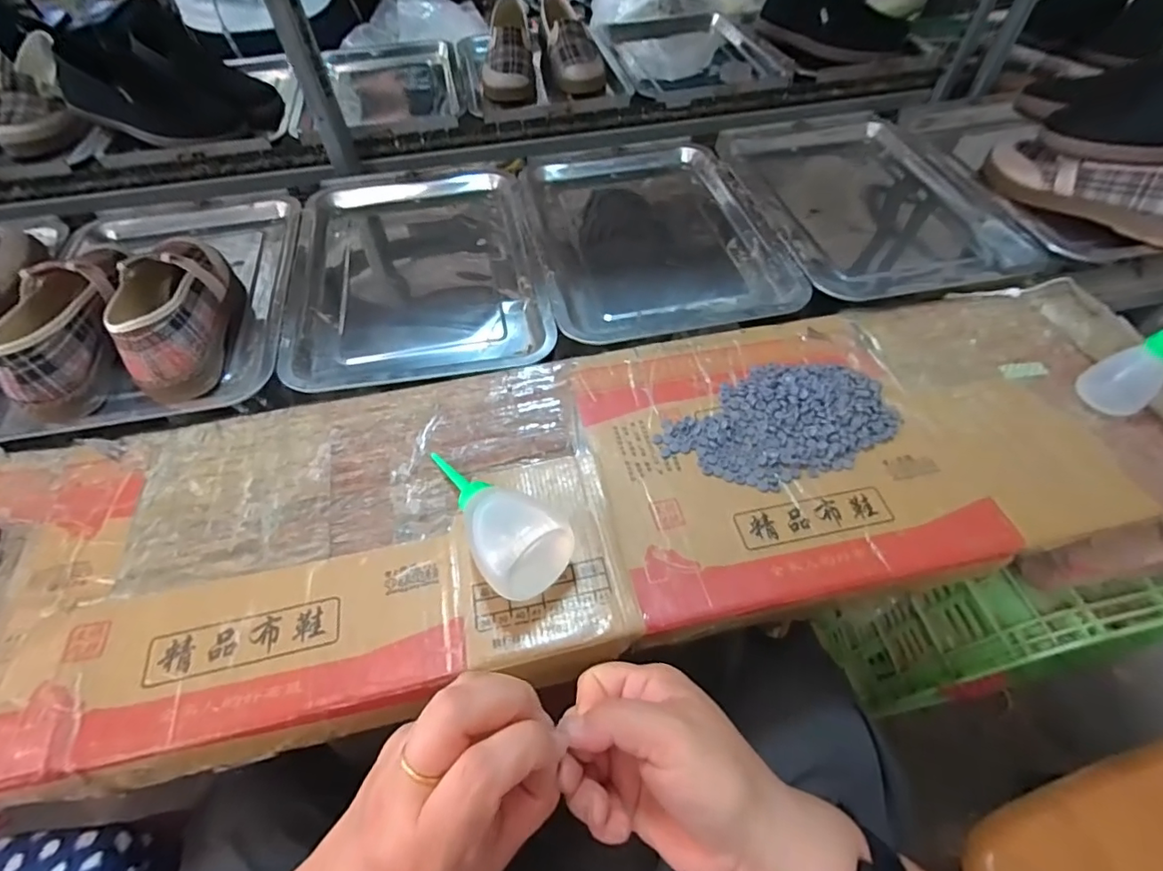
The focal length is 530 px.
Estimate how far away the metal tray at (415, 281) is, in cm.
58.9
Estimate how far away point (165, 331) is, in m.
0.48
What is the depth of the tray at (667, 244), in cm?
62.2
